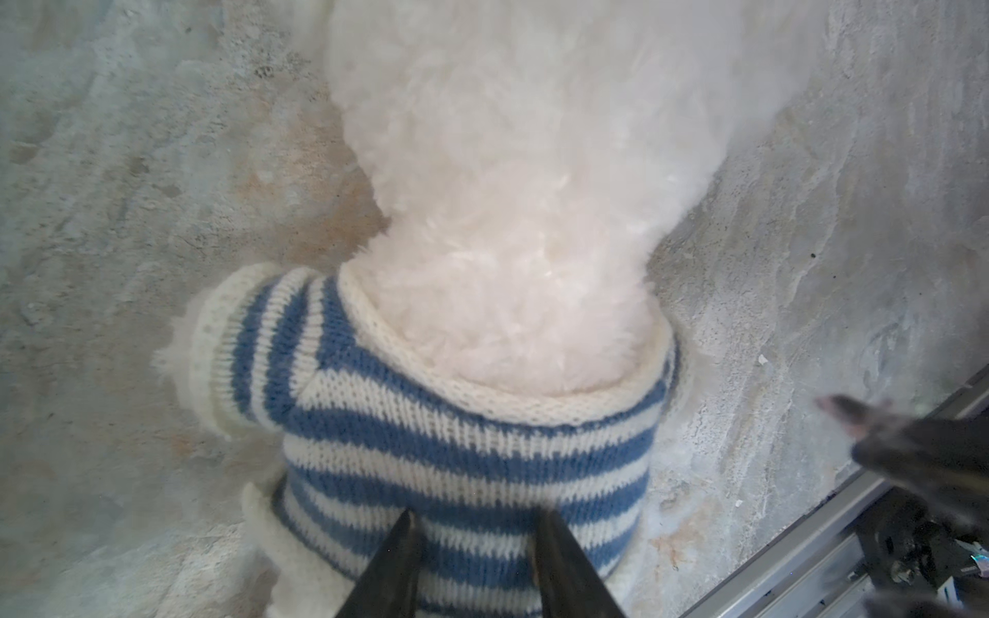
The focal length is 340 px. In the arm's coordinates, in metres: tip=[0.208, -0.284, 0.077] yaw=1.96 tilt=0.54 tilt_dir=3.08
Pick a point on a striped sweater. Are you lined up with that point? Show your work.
Striped sweater: at (455, 444)
Spot straight below the gripper: (474, 528)
Error right in the image ≈ -0.008 m
Error up in the image ≈ 0.025 m
Image right, in the arm's axes = (cos(yaw), sin(yaw)) = (cos(1.96), sin(1.96)) = (-0.379, 0.925)
Image up, in the arm's axes = (-sin(yaw), cos(yaw)) = (-0.925, -0.379)
Move = error right × image right + error up × image up = -0.008 × (-0.379, 0.925) + 0.025 × (-0.925, -0.379) = (-0.020, -0.017) m
Goal = tip + move = (0.208, -0.284) + (-0.020, -0.017) = (0.188, -0.301) m
Length of the move = √((-0.020)² + (-0.017)²) = 0.026 m
Lined up (within 0.02 m)? 0.026 ≥ 0.02, so no
